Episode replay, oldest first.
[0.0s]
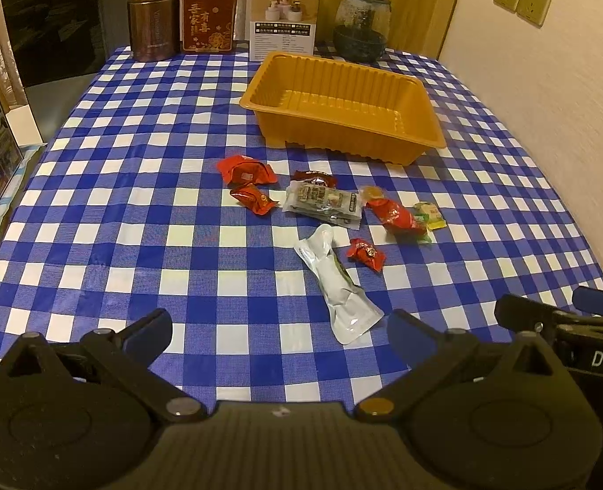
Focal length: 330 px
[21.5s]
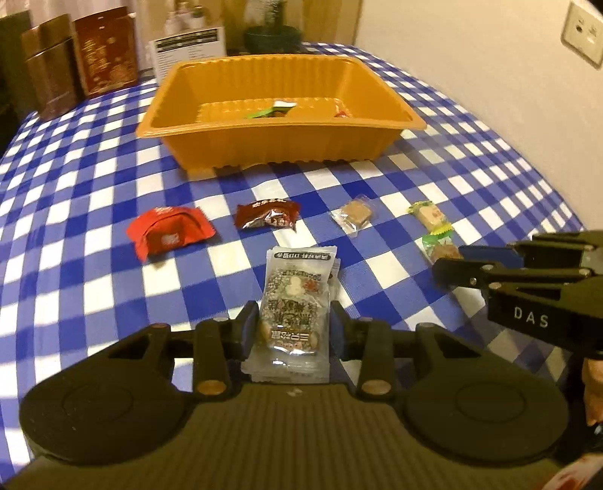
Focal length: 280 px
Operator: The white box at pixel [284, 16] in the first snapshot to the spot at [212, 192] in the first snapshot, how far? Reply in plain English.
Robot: A string stretched from the white box at pixel [284, 16] in the first snapshot to the spot at [212, 192] in the first snapshot would measure 0.429m.
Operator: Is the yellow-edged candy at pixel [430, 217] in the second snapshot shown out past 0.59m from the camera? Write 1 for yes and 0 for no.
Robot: 0
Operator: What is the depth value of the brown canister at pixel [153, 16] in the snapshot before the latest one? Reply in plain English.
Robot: The brown canister at pixel [153, 16] in the snapshot before the latest one appears at a camera distance of 0.495m.
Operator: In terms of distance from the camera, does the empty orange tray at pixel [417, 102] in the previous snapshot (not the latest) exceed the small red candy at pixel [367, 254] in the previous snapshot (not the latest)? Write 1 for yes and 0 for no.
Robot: 1
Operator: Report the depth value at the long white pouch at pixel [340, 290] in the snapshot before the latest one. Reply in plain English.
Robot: Looking through the camera, the long white pouch at pixel [340, 290] in the snapshot before the latest one is about 0.295m away.
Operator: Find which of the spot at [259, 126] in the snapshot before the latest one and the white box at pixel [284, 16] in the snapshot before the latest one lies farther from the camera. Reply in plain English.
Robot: Of the spot at [259, 126] in the snapshot before the latest one and the white box at pixel [284, 16] in the snapshot before the latest one, the more remote from the camera is the white box at pixel [284, 16] in the snapshot before the latest one.
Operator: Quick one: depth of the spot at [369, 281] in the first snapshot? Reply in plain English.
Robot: The depth of the spot at [369, 281] in the first snapshot is 0.330m.
